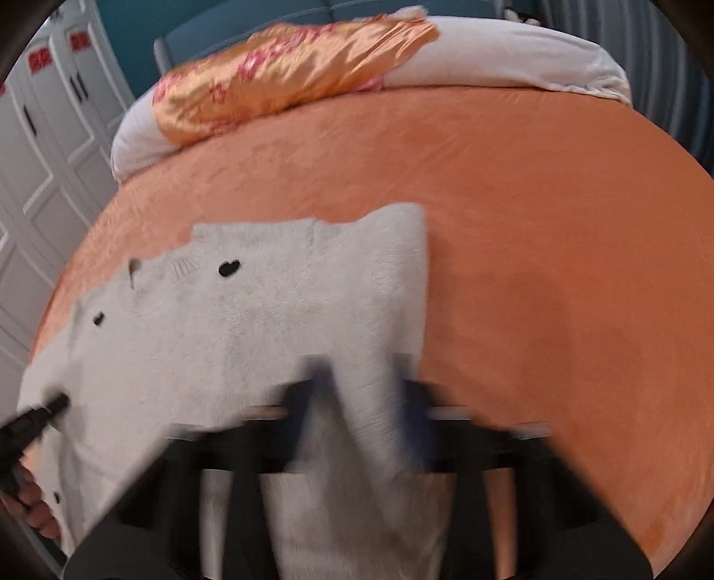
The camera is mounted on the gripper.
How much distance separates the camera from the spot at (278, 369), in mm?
139 mm

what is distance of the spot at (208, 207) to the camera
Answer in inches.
11.7 in

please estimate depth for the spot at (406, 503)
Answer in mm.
89 mm

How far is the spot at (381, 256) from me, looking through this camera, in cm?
15.0 cm

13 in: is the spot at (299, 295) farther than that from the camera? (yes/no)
no

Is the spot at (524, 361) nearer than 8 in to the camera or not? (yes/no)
yes

